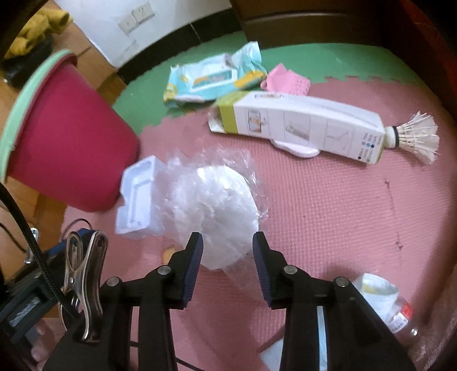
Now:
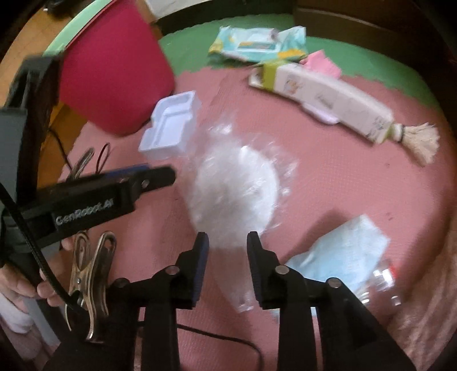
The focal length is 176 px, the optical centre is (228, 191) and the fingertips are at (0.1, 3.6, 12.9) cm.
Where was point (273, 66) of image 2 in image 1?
[230, 103]
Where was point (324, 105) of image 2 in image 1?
[298, 136]
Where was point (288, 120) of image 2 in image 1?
[260, 166]
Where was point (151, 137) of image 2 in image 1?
[126, 214]
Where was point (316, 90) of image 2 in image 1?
[285, 120]
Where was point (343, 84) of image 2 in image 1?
[315, 102]
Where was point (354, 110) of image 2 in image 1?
[335, 135]
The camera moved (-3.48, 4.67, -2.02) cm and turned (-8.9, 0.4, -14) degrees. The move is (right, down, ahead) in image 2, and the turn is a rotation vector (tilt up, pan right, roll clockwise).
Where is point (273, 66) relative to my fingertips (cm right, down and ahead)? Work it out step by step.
In image 1: (230, 103)
Lens distortion: too large to triangulate
Depth by eye ≈ 19.4 cm
Right of the camera ≈ 6.2 cm
Down from the camera ≈ -17.5 cm
Offset = (right, down, depth) - fingertips = (6.2, -17.5, 19.4) - (0.1, 3.6, 12.9) = (6.1, -21.1, 6.5) cm
Between the fingers? no
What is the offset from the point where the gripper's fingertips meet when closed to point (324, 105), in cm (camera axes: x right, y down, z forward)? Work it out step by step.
In image 1: (298, 136)
Lens distortion: too large to triangulate
Depth by eye ≈ 18.2 cm
Right of the camera ≈ 12.3 cm
Down from the camera ≈ -11.1 cm
Offset = (right, down, depth) - fingertips = (12.3, -11.1, 18.2) - (0.1, 3.6, 12.9) = (12.2, -14.7, 5.3) cm
Between the fingers? no
